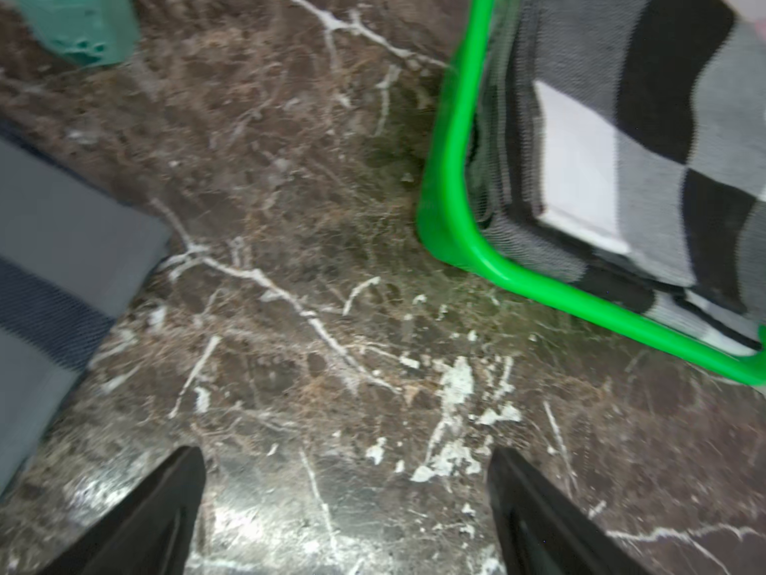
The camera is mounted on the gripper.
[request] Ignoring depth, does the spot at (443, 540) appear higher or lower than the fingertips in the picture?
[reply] lower
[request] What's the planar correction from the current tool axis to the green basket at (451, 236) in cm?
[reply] right by 6.4 cm / up by 1.4 cm
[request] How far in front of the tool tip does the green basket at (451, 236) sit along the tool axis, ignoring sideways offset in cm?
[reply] roughly 13.1 cm
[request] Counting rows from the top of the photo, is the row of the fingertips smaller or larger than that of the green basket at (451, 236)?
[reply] larger
